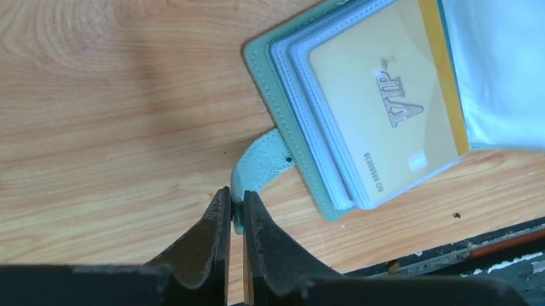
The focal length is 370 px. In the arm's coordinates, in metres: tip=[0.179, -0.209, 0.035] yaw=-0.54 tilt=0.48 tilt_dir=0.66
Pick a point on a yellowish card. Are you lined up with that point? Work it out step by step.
Yellowish card: pixel (382, 66)
Spot straight below the gripper: (228, 171)
Offset right in the image ≈ 0.063 m
Offset up in the image ≈ 0.048 m
Image right, in the arm's axes = (cos(yaw), sin(yaw)) = (cos(-0.54), sin(-0.54)) = (0.858, -0.514)
Image up, in the arm's axes = (-sin(yaw), cos(yaw)) = (0.514, 0.858)
Move = offset right × image right + offset up × image up = 0.063 × (0.858, -0.514) + 0.048 × (0.514, 0.858) = (0.079, 0.009) m
New position = tip + move = (0.179, -0.209) + (0.079, 0.009) = (0.258, -0.200) m
Distance to move = √(0.079² + 0.009²) = 0.080 m
Lined up (within 0.02 m)? 0.080 ≥ 0.02, so no
